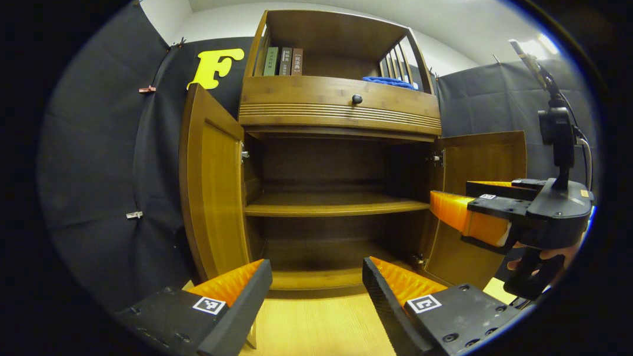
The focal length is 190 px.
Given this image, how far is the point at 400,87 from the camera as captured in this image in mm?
440

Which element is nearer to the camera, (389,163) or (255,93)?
(255,93)

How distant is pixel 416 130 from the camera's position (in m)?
0.45

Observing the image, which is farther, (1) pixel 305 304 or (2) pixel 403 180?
(2) pixel 403 180

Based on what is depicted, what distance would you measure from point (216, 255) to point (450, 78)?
1.70m

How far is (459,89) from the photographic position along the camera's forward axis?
90.9 cm

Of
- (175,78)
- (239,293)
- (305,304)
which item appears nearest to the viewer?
(239,293)

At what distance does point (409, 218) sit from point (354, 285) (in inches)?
13.59

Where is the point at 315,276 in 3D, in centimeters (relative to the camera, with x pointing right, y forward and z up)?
(-0.4, 58.3, -39.8)

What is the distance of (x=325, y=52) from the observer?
0.76m

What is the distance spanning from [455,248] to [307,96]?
0.61 m

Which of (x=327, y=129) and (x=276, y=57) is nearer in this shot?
(x=327, y=129)

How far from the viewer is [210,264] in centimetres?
17.3

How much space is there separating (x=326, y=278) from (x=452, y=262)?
419 millimetres

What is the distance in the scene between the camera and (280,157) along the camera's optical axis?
82.4cm

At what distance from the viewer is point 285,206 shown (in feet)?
1.68

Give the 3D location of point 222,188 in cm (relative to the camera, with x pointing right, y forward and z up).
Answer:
(-14.8, 26.9, -1.9)

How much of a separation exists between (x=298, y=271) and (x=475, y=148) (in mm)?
708

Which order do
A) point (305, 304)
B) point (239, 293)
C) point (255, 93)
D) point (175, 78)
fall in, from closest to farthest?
point (239, 293) < point (255, 93) < point (305, 304) < point (175, 78)

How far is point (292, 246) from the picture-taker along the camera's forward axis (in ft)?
2.75

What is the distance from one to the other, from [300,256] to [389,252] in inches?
15.22

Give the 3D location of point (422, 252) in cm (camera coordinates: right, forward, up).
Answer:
(36.2, 52.4, -29.1)

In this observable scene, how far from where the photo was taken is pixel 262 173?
0.80m
